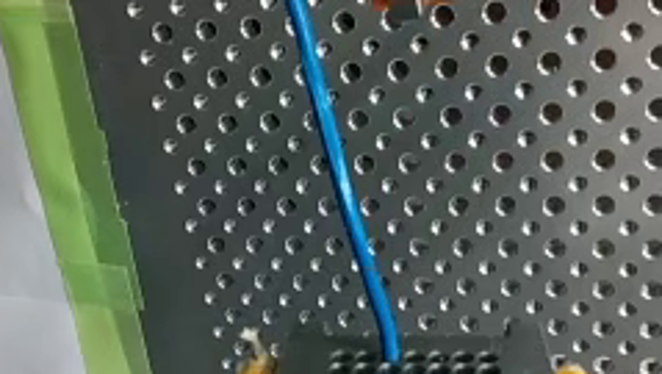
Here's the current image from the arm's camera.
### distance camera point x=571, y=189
335 mm

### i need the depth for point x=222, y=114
371 mm

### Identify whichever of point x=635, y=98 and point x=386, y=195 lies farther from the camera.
point x=386, y=195

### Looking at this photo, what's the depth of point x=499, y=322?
372 mm

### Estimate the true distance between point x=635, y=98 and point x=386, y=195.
111 mm

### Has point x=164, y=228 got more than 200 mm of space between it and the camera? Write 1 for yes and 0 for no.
1

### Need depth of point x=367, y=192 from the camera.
365 mm

